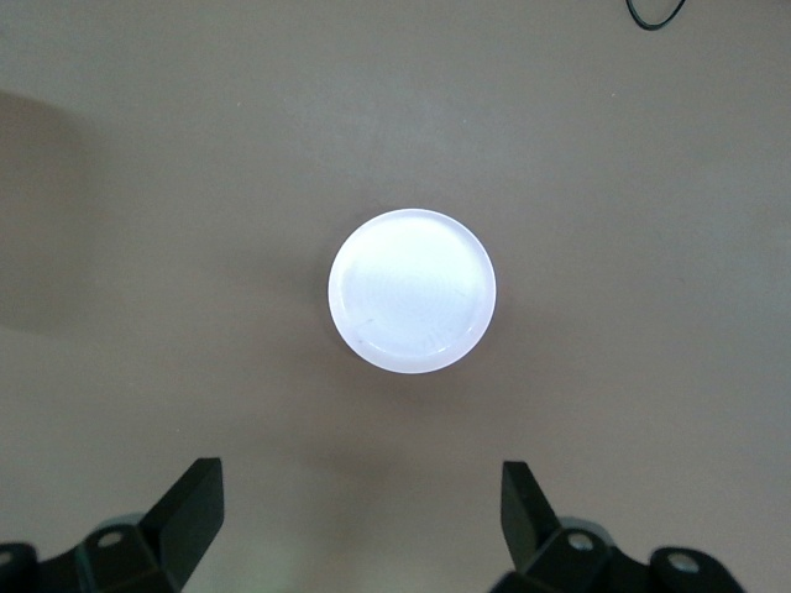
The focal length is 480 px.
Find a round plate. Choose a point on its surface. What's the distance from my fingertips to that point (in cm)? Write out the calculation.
Where the fingertips would meet: pixel (367, 472), depth ≈ 16.4 cm
Round plate: pixel (413, 290), depth ≈ 54.3 cm
Forward = object depth − fingertip depth = 54.3 − 16.4 = 37.9 cm
Right of the fingertips ≈ 2.8 cm
Down from the fingertips ≈ -6.8 cm
Total distance = √(forward² + right² + down²) = √(37.9² + 2.8² + (-6.8)²) = 38.6 cm
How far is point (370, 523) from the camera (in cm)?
60.5
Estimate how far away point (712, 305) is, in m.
0.552
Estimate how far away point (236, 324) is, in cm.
55.7
